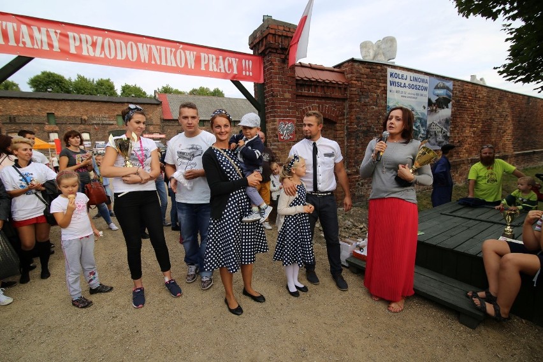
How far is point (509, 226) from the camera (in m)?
2.848
